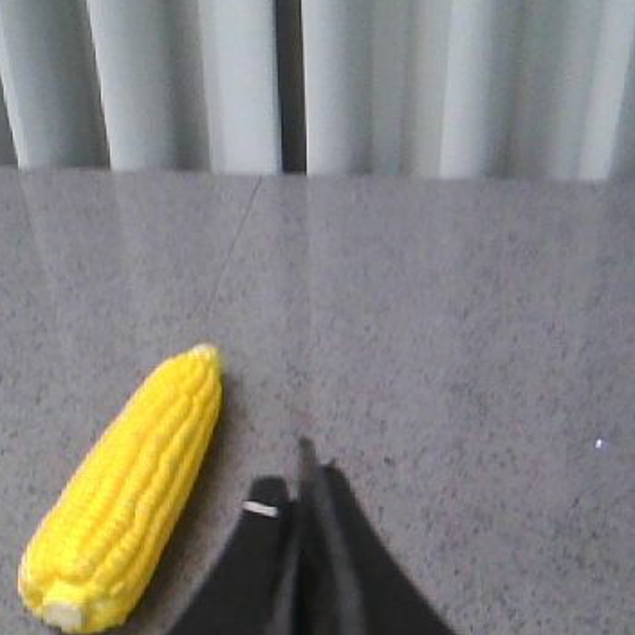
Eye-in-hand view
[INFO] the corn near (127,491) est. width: 5 cm
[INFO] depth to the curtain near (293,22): 73 cm
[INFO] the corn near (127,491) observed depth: 37 cm
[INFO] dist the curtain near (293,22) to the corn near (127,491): 48 cm
